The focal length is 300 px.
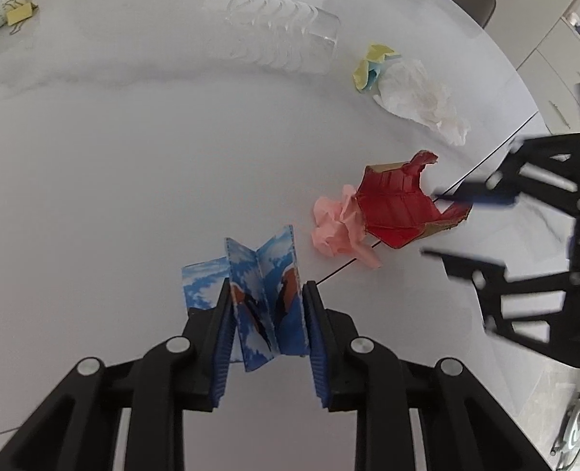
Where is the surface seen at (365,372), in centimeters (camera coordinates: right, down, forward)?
(2.0, 3.6, 7.0)

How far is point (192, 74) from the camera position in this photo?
220 millimetres

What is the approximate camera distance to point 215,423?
14.7 centimetres

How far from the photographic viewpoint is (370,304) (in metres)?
0.190

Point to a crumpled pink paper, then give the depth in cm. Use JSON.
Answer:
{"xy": [338, 228], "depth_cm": 18.2}

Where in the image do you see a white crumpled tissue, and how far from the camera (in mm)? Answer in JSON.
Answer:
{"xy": [416, 98], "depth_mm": 249}

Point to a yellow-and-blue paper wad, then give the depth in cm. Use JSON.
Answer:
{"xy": [371, 64], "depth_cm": 23.5}

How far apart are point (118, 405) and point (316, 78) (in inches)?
10.93

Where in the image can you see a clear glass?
(273,31)

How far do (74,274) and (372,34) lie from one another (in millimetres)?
402

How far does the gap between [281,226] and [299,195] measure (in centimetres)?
2.7

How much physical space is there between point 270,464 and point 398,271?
0.515ft

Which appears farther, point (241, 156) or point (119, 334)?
point (241, 156)

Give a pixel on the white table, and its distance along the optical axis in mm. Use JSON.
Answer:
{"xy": [81, 196], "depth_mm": 168}

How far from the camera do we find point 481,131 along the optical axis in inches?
11.21

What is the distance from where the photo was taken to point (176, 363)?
0.226 ft

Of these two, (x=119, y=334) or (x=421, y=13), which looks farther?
(x=421, y=13)

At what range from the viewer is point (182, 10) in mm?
252

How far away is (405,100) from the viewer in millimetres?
250

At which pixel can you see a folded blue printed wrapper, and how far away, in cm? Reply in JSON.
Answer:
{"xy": [262, 292], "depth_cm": 11.3}

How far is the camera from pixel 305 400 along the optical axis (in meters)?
0.162

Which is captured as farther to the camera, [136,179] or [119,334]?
[136,179]

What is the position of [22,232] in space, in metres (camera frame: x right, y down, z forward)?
(-0.193, 0.000, 0.149)
